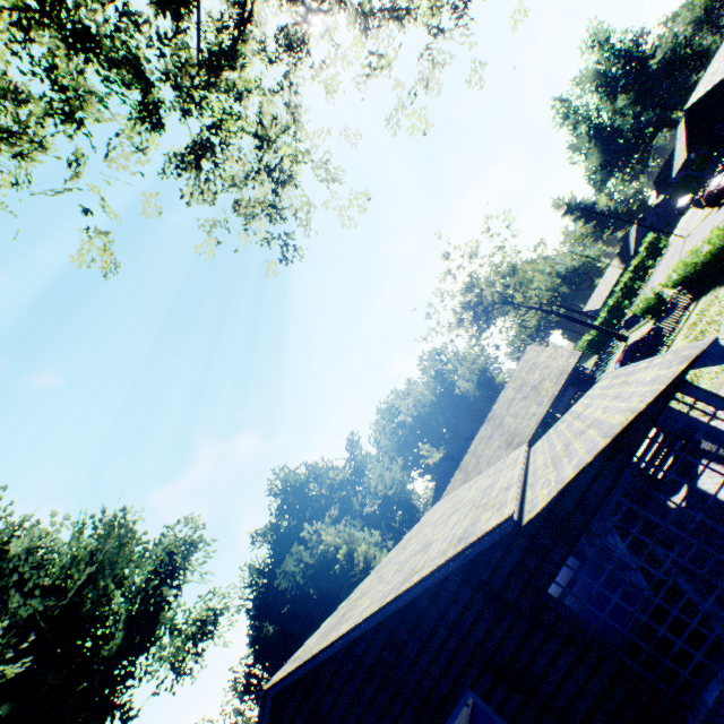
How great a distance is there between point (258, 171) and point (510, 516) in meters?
11.1

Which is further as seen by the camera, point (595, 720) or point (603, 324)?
point (603, 324)

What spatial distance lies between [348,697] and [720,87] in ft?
161

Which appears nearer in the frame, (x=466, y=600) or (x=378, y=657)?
(x=466, y=600)

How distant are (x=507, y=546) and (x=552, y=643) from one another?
183 cm

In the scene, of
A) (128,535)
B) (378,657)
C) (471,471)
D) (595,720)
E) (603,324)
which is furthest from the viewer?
(603,324)

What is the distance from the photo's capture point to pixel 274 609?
41312mm

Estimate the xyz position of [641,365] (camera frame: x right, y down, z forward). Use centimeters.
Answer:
(640, 9, 827)

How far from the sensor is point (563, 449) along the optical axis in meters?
8.31

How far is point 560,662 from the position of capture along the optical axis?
20.0 feet

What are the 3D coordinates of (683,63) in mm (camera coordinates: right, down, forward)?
(58289, -53987, 65562)

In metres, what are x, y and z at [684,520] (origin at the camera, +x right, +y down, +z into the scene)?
(9.42, 4.64, 10.56)

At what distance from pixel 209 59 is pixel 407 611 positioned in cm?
1307

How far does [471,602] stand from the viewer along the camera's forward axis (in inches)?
267

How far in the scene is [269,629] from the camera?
127 ft

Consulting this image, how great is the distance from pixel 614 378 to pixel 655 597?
6.24 m

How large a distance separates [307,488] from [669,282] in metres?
44.9

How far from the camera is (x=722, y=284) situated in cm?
1969

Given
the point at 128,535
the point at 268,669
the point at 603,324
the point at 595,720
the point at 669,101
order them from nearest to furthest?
the point at 595,720 < the point at 128,535 < the point at 268,669 < the point at 603,324 < the point at 669,101

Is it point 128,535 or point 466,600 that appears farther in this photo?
point 128,535

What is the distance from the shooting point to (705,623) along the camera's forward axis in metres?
6.03

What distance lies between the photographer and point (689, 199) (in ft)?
183

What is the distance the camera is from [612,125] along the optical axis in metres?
77.7
